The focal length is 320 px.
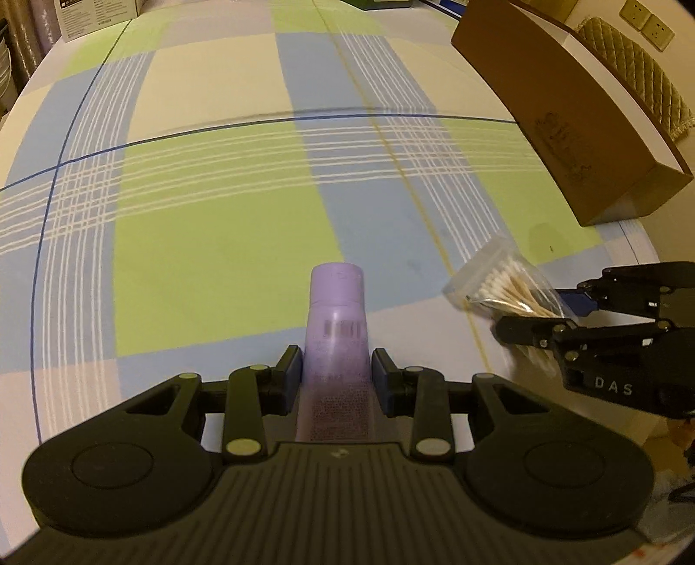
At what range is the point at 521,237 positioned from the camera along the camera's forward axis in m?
0.235

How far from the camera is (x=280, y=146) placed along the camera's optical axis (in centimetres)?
22.4

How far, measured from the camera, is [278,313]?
0.174m

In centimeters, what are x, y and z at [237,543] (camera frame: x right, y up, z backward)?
(-1.6, -4.0, -3.5)

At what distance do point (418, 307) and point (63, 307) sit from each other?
0.734 ft

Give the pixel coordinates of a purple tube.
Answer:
(335, 330)

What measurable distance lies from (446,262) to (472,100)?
0.752 ft

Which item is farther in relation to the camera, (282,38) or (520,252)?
(282,38)

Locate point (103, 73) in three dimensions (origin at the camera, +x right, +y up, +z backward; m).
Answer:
(-0.261, 0.224, -0.227)

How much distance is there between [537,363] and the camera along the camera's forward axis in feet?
0.608

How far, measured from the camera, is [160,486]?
43mm

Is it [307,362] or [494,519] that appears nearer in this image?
[494,519]

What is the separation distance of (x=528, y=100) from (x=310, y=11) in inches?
12.22

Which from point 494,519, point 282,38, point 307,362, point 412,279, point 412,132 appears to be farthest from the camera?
point 282,38

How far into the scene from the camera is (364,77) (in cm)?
28.0

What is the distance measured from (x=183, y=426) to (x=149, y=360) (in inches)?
4.14

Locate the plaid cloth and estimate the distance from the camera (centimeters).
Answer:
(216, 243), 18.4 centimeters

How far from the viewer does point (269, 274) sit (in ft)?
0.599

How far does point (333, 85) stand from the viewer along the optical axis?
26.5 cm
